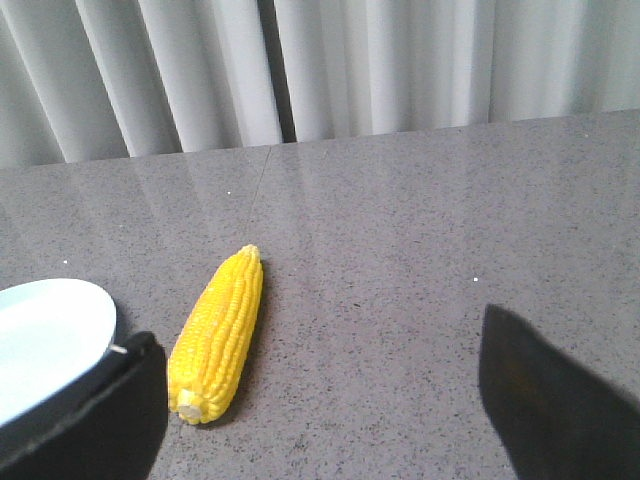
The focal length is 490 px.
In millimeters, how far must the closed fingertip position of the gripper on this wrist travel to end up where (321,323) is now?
298

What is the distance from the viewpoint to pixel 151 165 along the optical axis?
71.9cm

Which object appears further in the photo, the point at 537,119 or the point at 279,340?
the point at 537,119

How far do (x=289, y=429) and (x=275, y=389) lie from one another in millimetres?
36

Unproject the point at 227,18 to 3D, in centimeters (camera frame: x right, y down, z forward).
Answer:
(-11.9, -28.0, 66.1)

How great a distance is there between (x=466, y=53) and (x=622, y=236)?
31.8 cm

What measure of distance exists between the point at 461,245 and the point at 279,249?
0.593ft

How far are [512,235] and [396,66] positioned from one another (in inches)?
12.35

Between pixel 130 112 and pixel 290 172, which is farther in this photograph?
pixel 130 112

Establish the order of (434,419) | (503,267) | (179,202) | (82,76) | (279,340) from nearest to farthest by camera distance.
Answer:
(434,419) → (279,340) → (503,267) → (179,202) → (82,76)

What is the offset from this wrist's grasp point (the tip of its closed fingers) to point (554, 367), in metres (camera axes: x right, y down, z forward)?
(0.040, -0.007, -0.027)

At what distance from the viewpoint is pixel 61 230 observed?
0.595 metres

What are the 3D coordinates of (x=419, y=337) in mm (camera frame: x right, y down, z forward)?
(80, 85, 385)

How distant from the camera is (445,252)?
46.8cm

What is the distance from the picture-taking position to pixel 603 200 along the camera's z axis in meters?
0.507

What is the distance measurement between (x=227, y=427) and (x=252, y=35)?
0.519m

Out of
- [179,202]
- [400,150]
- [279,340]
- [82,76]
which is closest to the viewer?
[279,340]

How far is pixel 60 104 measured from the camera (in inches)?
28.98

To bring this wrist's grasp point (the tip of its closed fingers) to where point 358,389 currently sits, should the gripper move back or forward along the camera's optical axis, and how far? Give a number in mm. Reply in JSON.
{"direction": "forward", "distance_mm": 235}

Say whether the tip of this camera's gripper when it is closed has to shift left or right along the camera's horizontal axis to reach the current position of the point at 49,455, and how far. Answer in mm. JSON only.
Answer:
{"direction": "left", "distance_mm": 41}

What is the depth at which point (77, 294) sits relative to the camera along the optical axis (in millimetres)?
458

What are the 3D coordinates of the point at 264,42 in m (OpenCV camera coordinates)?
(-0.072, -0.257, 0.684)

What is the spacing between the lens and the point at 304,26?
664mm

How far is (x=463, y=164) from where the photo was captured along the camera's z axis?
60.7cm

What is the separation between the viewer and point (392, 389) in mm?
348

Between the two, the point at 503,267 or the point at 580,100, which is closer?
the point at 503,267

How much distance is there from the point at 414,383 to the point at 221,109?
544 mm
